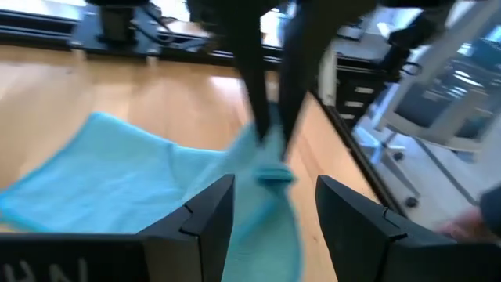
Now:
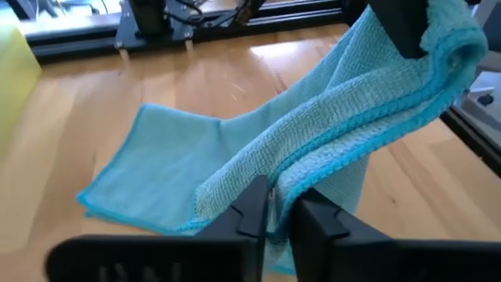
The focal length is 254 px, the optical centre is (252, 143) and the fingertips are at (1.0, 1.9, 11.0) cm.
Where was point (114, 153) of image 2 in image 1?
[48, 158]
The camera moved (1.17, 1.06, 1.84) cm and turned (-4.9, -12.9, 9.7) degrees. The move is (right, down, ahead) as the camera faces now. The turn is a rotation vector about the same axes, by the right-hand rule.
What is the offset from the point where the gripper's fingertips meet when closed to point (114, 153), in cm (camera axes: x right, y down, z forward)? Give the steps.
Match in image 1: (48, 158)
Lens distortion: small
Corrected for the turn = (48, 158) rotated by (4.9, 12.9, -9.7) degrees = (132, 161)
Parallax in x = 132 - 114 = 18 px
Pixels from centre = 132 - 252 = -120 px
Depth = (focal length · move right - pixels from centre · move ahead) / parallax = (254 · 1.17 - (-120) · 1.84) / 18 = (297.18 - (-220.8)) / 18 = 517.98 / 18 = 28.8 cm
Right of the camera ≈ -15.8 cm
Down from the camera ≈ 1.2 cm
Offset = (right, down, depth) - fingertips = (-15.8, 1.2, 28.8) - (1.0, 1.9, 11.0) = (-16.8, -0.7, 17.8) cm
Between the fingers? no
